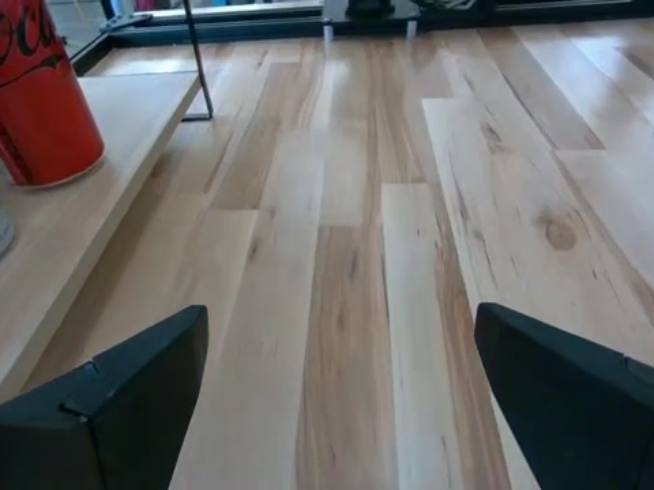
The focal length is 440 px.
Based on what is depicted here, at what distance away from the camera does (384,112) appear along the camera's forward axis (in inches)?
16.61

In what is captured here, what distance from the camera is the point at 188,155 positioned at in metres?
0.38

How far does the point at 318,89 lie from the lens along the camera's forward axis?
1.547 feet

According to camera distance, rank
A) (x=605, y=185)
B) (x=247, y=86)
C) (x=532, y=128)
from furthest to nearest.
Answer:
1. (x=247, y=86)
2. (x=532, y=128)
3. (x=605, y=185)

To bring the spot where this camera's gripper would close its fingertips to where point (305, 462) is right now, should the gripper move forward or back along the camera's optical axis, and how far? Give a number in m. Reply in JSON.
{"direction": "forward", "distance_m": 0.077}

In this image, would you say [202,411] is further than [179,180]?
No

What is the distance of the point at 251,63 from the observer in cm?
53.9

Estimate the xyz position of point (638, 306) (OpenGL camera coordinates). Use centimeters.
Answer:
(16.5, -3.3, -24.1)

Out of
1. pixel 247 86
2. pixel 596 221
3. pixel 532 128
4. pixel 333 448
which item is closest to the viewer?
pixel 333 448

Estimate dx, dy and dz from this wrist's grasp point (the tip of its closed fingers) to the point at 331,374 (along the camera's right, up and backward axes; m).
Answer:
(-0.002, -0.044, -0.108)

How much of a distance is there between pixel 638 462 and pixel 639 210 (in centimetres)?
28.9

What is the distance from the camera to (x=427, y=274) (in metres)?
0.27

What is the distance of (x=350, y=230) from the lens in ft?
0.98

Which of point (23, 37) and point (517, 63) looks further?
point (517, 63)

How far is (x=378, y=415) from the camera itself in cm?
20.1

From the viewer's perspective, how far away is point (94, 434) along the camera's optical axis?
5.7 cm

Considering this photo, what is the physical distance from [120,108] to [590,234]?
36.2 cm

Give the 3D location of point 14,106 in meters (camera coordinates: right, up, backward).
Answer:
(-0.171, 0.076, -0.232)

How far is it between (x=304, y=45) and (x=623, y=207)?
16.86 inches

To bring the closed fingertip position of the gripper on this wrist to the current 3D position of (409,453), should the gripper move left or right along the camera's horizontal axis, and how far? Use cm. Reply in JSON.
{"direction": "right", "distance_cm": 3.0}

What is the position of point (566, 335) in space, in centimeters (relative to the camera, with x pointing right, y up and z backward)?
(4.6, -1.8, -8.7)

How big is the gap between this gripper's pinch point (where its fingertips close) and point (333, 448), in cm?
10.6

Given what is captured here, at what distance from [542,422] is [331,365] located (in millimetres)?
146

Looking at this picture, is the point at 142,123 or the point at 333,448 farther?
the point at 142,123

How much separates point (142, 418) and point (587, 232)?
292 mm

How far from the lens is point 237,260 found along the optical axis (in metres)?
0.28

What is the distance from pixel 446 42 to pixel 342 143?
269 millimetres
